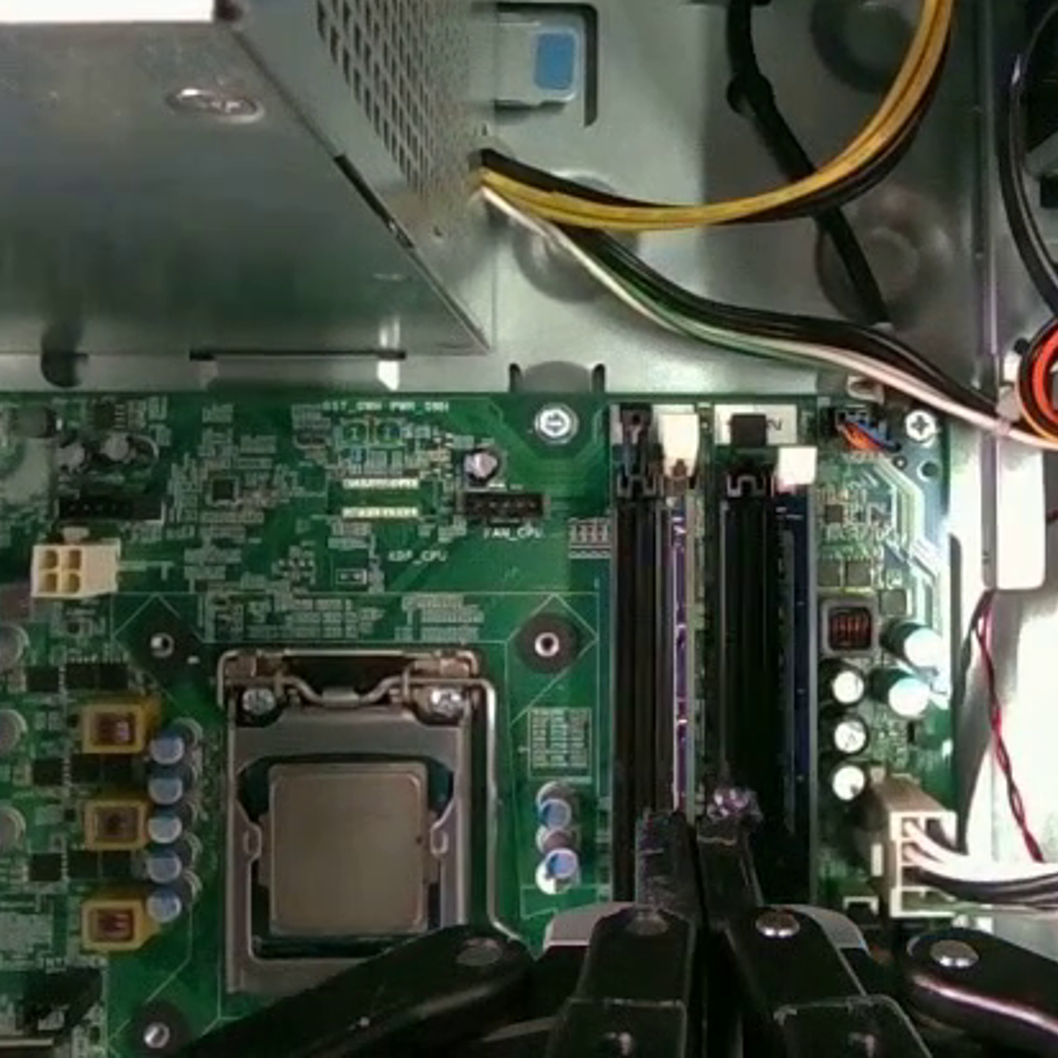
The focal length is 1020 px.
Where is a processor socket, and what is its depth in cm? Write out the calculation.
Pixel: (344, 836)
Endpoints: (349, 762), (349, 941)
Size in pixels = 941 - 762 = 179 px
Actual size ≈ 3.4 cm
Depth = focal length * actual size / size in pixels = 1020 * 3.4 / 179 = 19.4 cm
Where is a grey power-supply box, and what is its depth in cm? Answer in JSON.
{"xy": [70, 165], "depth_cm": 8.6}
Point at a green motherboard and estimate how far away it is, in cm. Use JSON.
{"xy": [403, 495], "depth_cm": 20.0}
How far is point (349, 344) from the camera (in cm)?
19.9
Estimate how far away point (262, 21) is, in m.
0.065
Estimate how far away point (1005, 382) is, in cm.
20.8
